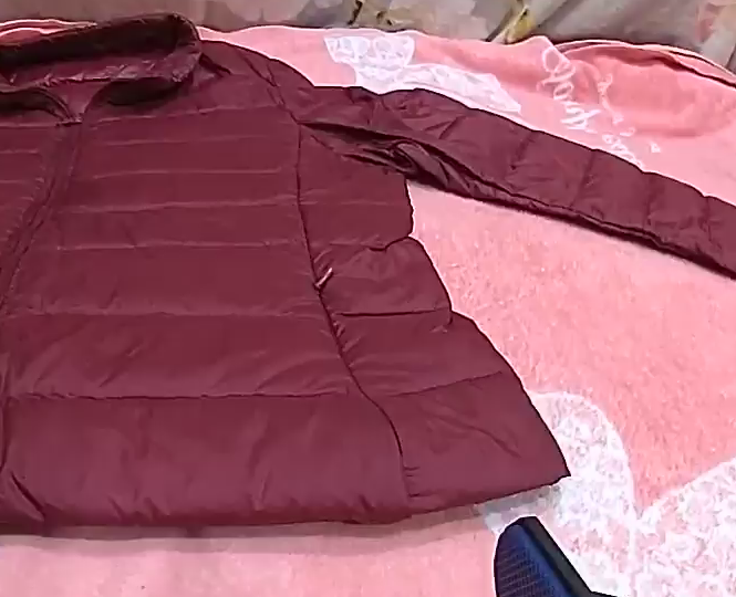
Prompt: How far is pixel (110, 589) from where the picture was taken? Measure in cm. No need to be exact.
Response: The depth is 21 cm.

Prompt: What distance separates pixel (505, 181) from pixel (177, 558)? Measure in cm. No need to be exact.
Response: Straight line: 36 cm.

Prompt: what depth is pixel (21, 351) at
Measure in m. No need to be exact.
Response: That's 0.27 m.

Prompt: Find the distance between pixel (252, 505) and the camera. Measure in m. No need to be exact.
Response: Maybe 0.23 m.

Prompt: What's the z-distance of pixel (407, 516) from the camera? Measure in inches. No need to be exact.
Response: 9 in or so.

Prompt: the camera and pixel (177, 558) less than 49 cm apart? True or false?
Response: True

